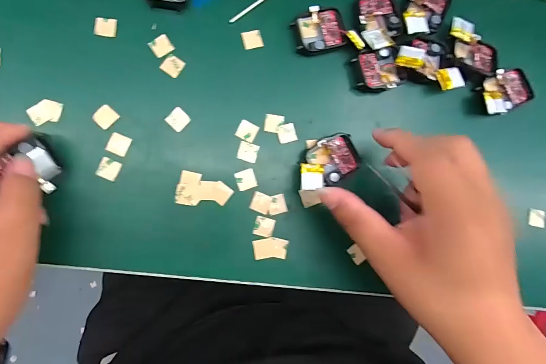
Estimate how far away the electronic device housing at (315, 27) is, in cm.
26.9
